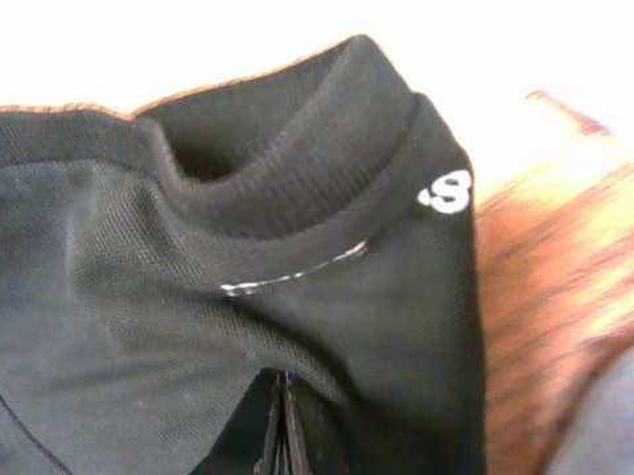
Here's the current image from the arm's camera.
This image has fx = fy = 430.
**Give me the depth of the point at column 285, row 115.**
About 92 mm.

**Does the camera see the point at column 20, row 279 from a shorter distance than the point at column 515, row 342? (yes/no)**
no

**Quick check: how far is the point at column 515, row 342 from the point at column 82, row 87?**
roughly 125 mm

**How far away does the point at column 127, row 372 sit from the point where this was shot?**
About 106 mm.

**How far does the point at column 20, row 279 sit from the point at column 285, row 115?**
85 mm

